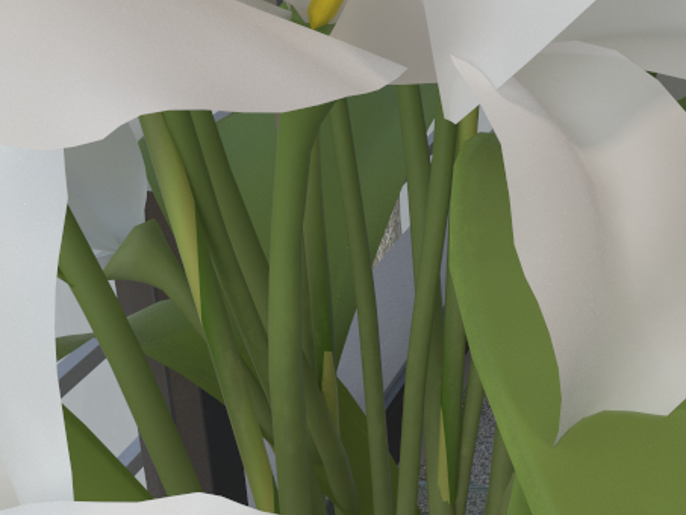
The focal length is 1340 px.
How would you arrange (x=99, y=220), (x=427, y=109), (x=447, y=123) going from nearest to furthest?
(x=447, y=123) < (x=99, y=220) < (x=427, y=109)

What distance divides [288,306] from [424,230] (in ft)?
0.27

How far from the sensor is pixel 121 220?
0.41 meters

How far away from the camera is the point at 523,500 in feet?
0.73

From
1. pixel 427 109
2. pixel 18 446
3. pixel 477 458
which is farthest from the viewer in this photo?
pixel 477 458

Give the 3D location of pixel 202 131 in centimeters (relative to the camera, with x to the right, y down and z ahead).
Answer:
(-4, -3, 35)

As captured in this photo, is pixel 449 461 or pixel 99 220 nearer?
pixel 449 461

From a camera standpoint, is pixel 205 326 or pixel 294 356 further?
pixel 205 326

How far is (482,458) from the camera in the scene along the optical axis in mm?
1814

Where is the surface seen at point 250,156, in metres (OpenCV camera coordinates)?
(-0.03, -0.04, 0.48)

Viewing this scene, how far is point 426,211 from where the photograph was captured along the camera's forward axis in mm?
339

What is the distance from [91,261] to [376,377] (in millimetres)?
121

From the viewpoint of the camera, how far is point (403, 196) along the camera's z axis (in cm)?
240

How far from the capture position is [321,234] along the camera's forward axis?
385 millimetres

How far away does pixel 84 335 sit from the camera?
1.50 ft

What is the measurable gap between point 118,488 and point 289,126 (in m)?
0.14

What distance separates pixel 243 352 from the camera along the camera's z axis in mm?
458

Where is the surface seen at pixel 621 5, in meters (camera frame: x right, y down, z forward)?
(0.04, -0.04, 0.20)

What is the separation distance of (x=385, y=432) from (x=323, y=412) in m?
0.02

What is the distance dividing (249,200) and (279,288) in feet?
0.67

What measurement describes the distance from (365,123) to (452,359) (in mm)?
135

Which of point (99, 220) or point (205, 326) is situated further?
point (99, 220)

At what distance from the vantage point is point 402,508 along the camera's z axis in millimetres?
373
